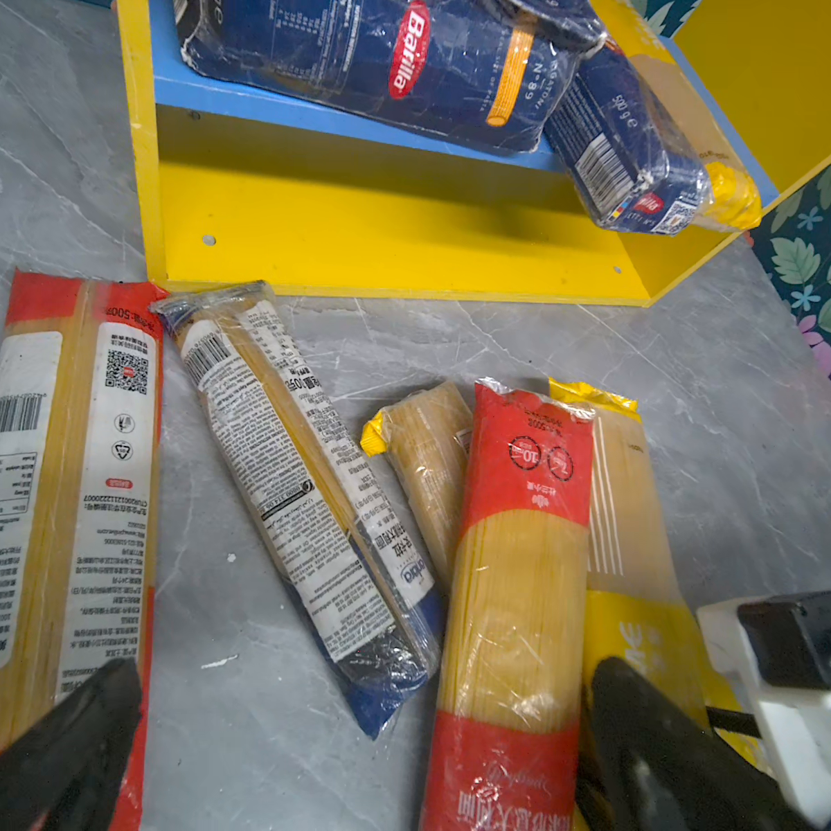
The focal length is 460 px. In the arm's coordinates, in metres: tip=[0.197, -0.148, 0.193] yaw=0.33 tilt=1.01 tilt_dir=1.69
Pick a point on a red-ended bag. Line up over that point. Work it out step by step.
Red-ended bag: pixel (55, 504)
Where the gripper would land: (253, 694)
Error right in the picture ≈ -0.109 m
Error up in the picture ≈ 0.077 m
Picture right, in the arm's axes = (cos(yaw), sin(yaw)) = (cos(0.33), sin(0.33)) = (0.946, 0.324)
Picture up, in the arm's axes = (-sin(yaw), cos(yaw)) = (-0.324, 0.946)
Move = error right * picture right + error up * picture up = -0.109 * (0.946, 0.324) + 0.077 * (-0.324, 0.946) = (-0.128, 0.038) m
Goal = tip + move = (0.197, -0.148) + (-0.128, 0.038) = (0.069, -0.110) m
Length of the move = sqrt((-0.128)^2 + 0.038^2) = 0.134 m
Lined up before moving (within 0.02 m)? 0.134 >= 0.02, so no
